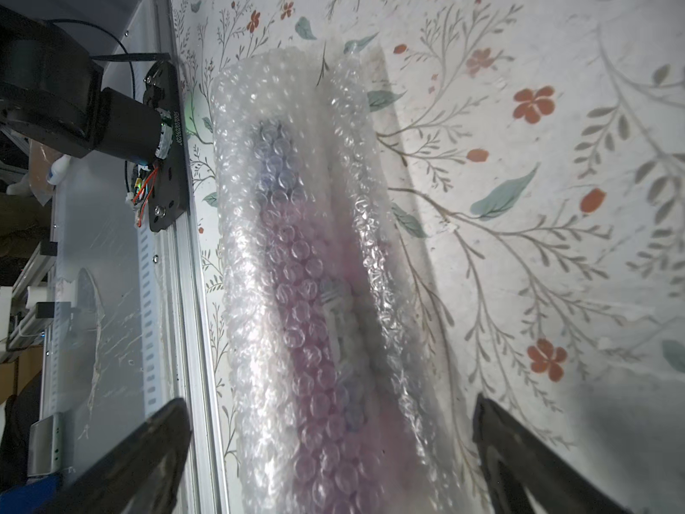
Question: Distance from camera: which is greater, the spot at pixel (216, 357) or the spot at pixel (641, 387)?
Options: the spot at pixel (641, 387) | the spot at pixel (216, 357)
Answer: the spot at pixel (216, 357)

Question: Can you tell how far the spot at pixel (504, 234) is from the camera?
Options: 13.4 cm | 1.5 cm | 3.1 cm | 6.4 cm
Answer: 13.4 cm

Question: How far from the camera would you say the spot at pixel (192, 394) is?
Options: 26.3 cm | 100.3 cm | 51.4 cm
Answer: 26.3 cm

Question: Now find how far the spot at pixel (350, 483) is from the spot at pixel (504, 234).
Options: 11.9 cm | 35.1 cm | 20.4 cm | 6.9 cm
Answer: 11.9 cm

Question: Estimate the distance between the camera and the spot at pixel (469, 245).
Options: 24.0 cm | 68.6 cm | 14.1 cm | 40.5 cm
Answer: 14.1 cm

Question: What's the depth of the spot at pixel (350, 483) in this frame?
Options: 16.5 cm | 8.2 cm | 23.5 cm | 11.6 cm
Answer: 11.6 cm

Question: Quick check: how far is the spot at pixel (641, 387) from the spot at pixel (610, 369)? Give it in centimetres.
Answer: 0.9 cm

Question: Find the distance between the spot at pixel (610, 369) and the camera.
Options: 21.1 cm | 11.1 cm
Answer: 11.1 cm

